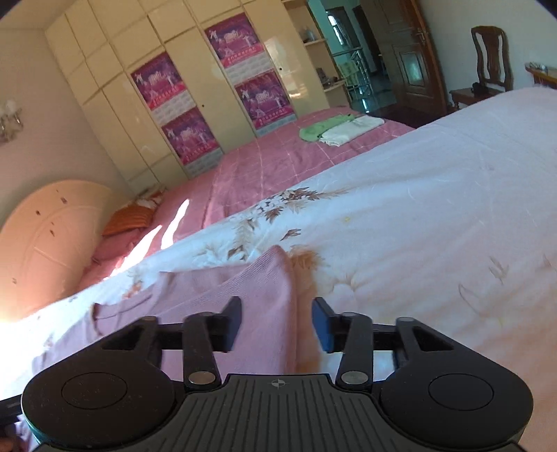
**Question:** In the actual world, the spot at (x=336, y=278) is how far from the spot at (x=102, y=276)? Use a full sentence.
**Answer:** The actual distance between the spot at (x=336, y=278) and the spot at (x=102, y=276) is close to 4.7 feet.

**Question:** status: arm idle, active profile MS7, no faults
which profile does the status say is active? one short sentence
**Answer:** the active profile is MS7.

**Question:** Which has more distance from the camera: the bedspread @ (x=418, y=226) or the spot at (x=159, y=180)? Use a full sentence.
**Answer:** Of the spot at (x=159, y=180) and the bedspread @ (x=418, y=226), the camera is farther from the spot at (x=159, y=180).

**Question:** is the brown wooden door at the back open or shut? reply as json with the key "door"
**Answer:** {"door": "open"}

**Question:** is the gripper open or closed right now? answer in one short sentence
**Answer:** the gripper is open.

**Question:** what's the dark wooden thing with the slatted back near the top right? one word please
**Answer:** chair

